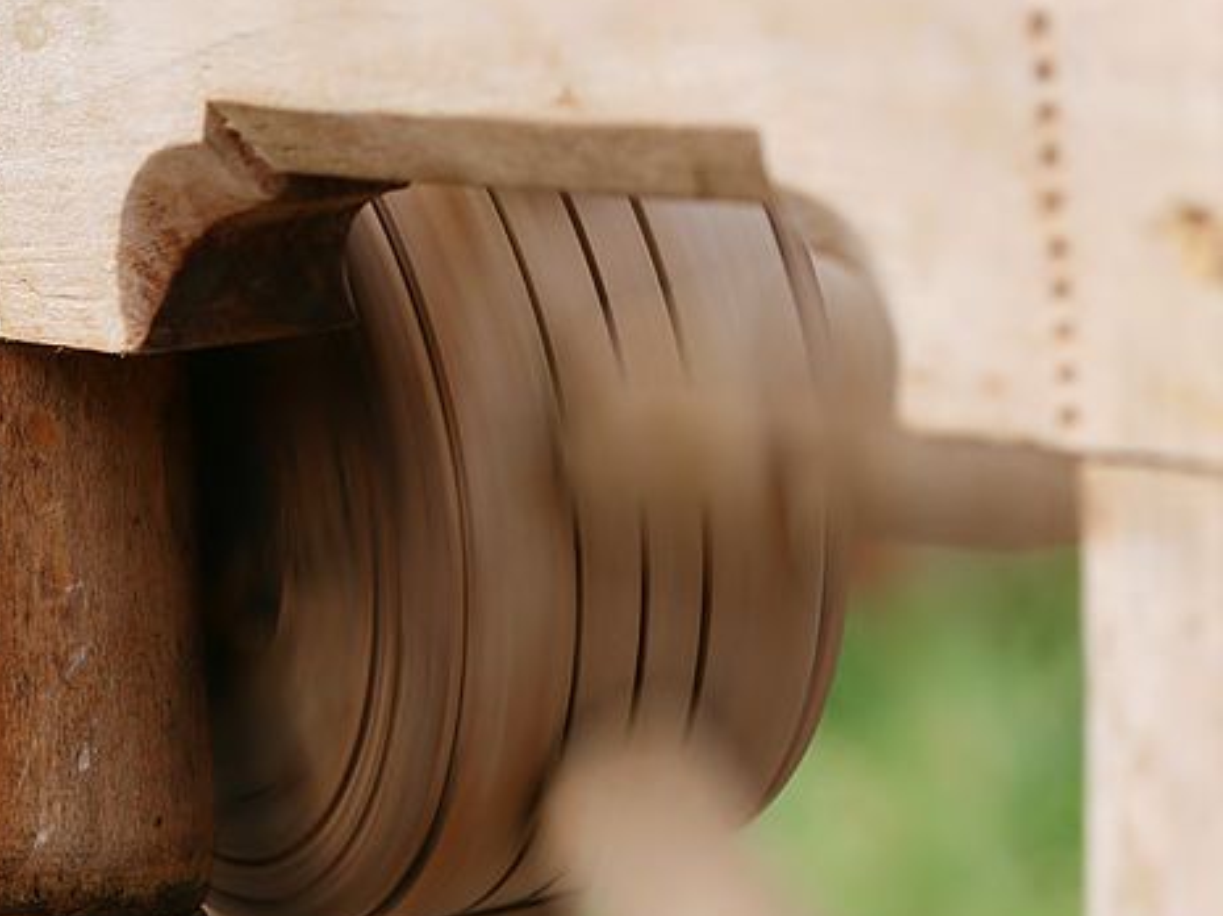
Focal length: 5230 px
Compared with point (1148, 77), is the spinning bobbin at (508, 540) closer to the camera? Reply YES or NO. NO.
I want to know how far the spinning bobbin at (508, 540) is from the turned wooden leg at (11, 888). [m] Roughly 0.079 meters.
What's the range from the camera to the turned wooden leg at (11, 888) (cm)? 65.2 centimeters or so.
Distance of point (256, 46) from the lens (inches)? Around 23.2 inches.
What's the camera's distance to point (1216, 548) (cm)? Looks like 52.7 centimeters.
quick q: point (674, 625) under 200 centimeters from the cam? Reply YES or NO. YES.
